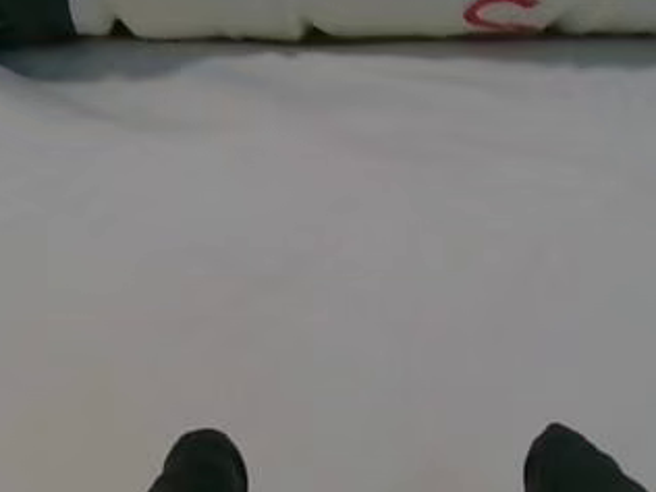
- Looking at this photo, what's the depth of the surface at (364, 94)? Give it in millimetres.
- 233 mm
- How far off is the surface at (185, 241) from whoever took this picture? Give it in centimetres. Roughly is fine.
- 20 cm
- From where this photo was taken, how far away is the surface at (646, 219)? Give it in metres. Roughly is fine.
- 0.20 m
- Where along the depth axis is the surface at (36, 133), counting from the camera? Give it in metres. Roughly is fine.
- 0.23 m
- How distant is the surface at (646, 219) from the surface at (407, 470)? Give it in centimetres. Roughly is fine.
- 9 cm
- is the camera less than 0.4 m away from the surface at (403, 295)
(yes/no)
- yes
